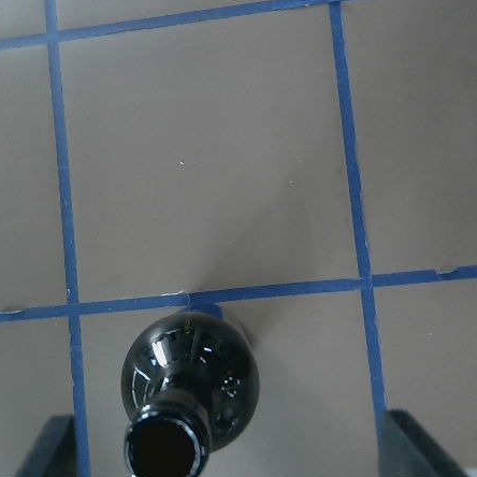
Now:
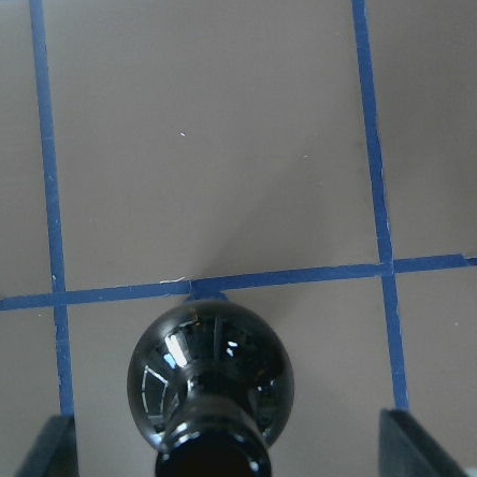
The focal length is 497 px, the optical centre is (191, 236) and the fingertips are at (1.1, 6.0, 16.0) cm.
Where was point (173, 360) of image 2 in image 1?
[156, 362]
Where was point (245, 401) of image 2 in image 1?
[207, 397]
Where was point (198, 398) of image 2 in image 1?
[167, 390]
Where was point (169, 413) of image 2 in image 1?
[145, 402]
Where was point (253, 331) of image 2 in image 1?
[224, 339]
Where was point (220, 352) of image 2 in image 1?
[196, 356]
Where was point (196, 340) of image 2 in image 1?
[177, 345]
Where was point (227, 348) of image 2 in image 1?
[202, 353]
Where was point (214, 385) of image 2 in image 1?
[184, 382]
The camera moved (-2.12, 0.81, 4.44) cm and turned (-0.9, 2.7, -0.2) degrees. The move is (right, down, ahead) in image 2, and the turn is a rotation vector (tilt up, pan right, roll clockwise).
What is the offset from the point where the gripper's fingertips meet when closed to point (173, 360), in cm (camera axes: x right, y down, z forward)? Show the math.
Same point in image 1: (156, 362)
Lens distortion: small
Corrected for the turn = (156, 362) rotated by (0.9, -2.7, 0.2) degrees = (132, 354)
Disparity in x = 132 - 173 = -41 px
Pixels from centre = 132 - 191 = -59 px
Depth = (focal length × move right - pixels from centre × move ahead) / disparity = (497 × (-2.12) - (-59) × 4.44) / (-41) = (-1053.64 - (-261.96)) / (-41) = -791.68 / (-41) = 19.3 cm
Right of the camera = (x - centre x) × depth / focal length = (173 - 191) × 19.3 / 497 = -0.7 cm
Down from the camera = (y - centre y) × depth / focal length = (360 - 236) × 19.3 / 497 = 4.8 cm
Offset = (right, down, depth) - fingertips = (-0.7, 4.8, 19.3) - (1.1, 6.0, 16.0) = (-1.8, -1.2, 3.3) cm
Would the fingertips close on that exact spot? no
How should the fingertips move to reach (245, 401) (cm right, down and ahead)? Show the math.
Same point in image 1: (207, 397)
Lens distortion: small
Corrected for the turn = (207, 397) rotated by (0.9, -2.7, 0.2) degrees = (183, 388)
Disparity in x = 183 - 245 = -62 px
Pixels from centre = 183 - 191 = -8 px
Depth = (focal length × move right - pixels from centre × move ahead) / disparity = (497 × (-2.12) - (-8) × 4.44) / (-62) = (-1053.64 - (-35.52)) / (-62) = -1018.12 / (-62) = 16.4 cm
Right of the camera = (x - centre x) × depth / focal length = (245 - 191) × 16.4 / 497 = 1.8 cm
Down from the camera = (y - centre y) × depth / focal length = (401 - 236) × 16.4 / 497 = 5.4 cm
Offset = (right, down, depth) - fingertips = (1.8, 5.4, 16.4) - (1.1, 6.0, 16.0) = (0.7, -0.6, 0.4) cm
Would the fingertips close on that exact spot? yes
